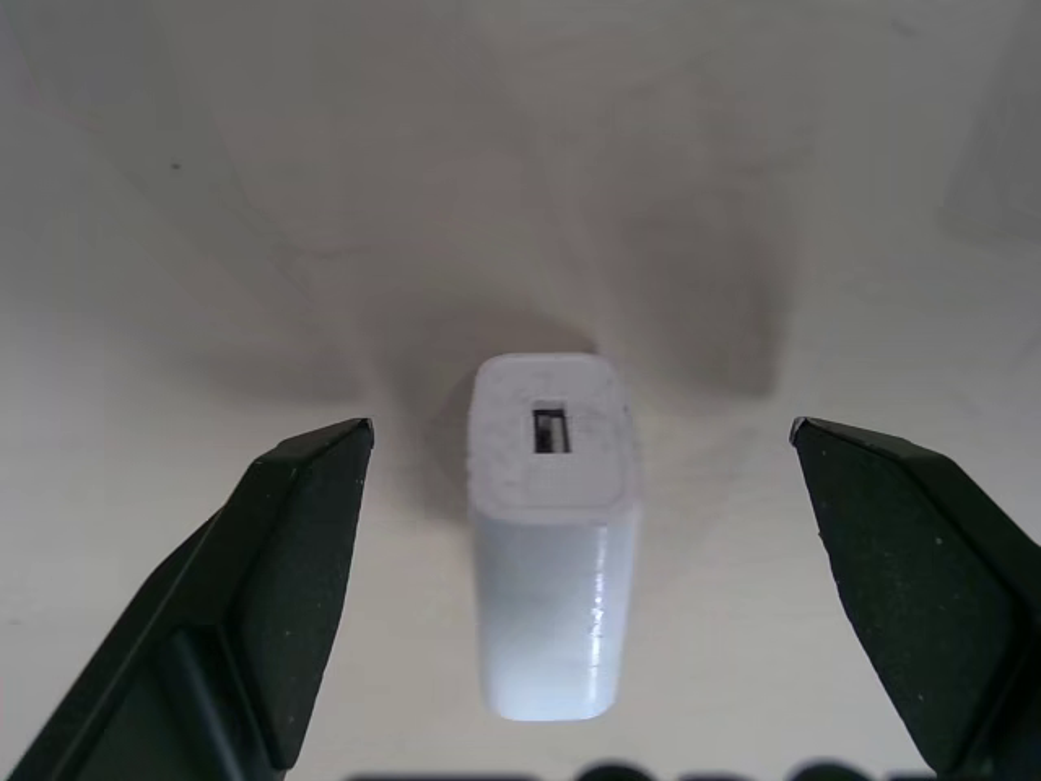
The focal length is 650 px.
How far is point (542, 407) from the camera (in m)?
0.093
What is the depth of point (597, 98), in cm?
8.3
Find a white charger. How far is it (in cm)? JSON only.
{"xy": [550, 529], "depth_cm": 8.2}
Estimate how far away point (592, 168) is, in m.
0.088
